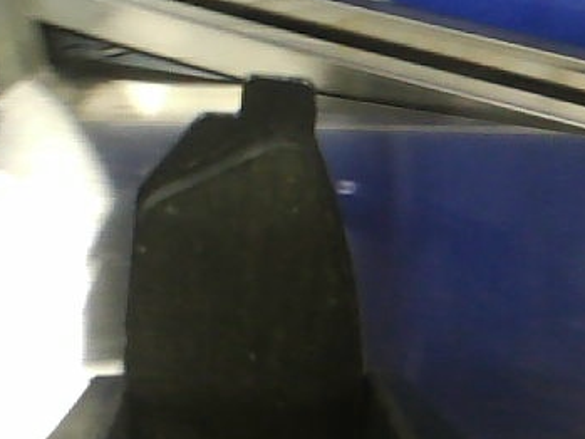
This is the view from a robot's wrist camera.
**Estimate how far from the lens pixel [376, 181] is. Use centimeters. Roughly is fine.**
58

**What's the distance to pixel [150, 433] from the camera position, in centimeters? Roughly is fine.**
11

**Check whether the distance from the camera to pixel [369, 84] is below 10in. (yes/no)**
no

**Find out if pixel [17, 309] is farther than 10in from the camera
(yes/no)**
yes

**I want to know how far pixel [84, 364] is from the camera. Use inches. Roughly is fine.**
17

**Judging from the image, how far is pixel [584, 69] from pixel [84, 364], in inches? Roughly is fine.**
18

